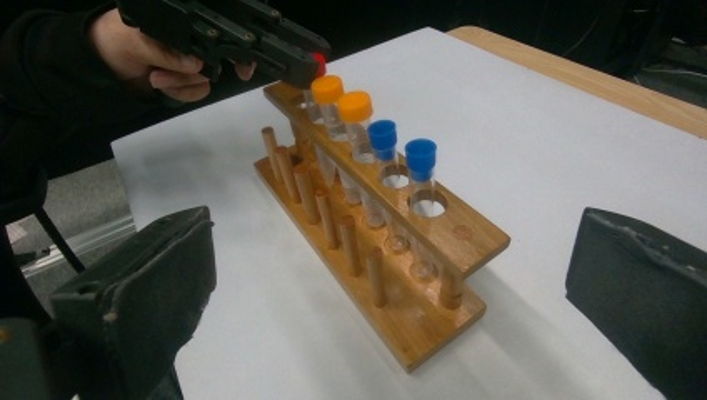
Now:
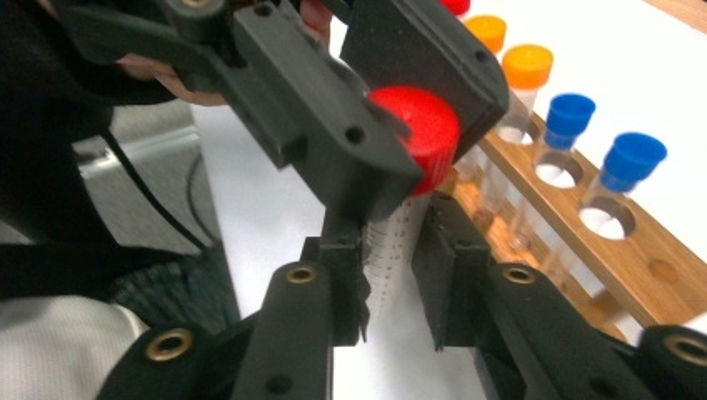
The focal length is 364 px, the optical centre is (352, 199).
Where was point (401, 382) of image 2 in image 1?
[311, 376]
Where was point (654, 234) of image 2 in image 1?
[459, 209]
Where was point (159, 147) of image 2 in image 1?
[106, 235]
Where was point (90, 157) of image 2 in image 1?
[32, 257]
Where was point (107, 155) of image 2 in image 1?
[50, 253]
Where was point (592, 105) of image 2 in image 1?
[393, 124]
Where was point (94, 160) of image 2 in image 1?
[36, 261]
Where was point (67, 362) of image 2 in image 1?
out of view
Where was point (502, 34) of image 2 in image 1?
[338, 87]
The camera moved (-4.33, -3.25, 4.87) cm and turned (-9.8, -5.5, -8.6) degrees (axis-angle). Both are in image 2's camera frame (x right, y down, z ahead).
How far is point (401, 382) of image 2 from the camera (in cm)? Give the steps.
In image 1: (311, 376)
Lens distortion: small
Without the rotation = (311, 376) rotated by (9.8, 5.5, 8.6) degrees = (328, 298)
Parallax in y = 298 − 382 = -84 px
Pixels from centre = 298 − 199 = 99 px
Depth = (focal length × move down − pixels from centre × move ahead) ÷ parallax = (364 × (-3.25) − 99 × 4.87) ÷ (-84) = (-1183 − 482.13) ÷ (-84) = -1665.13 ÷ (-84) = 19.8 cm
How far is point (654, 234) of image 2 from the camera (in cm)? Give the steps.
In image 1: (459, 209)
Lens distortion: small
Without the rotation = (459, 209) rotated by (9.8, 5.5, 8.6) degrees = (501, 165)
Parallax in x = 501 − 654 = -153 px
Pixels from centre = 501 − 352 = 149 px
Depth = (focal length × move right − pixels from centre × move ahead) ÷ parallax = (364 × (-4.33) − 149 × 4.87) ÷ (-153) = (-1576.12 − 725.63) ÷ (-153) = -2301.75 ÷ (-153) = 15.0 cm
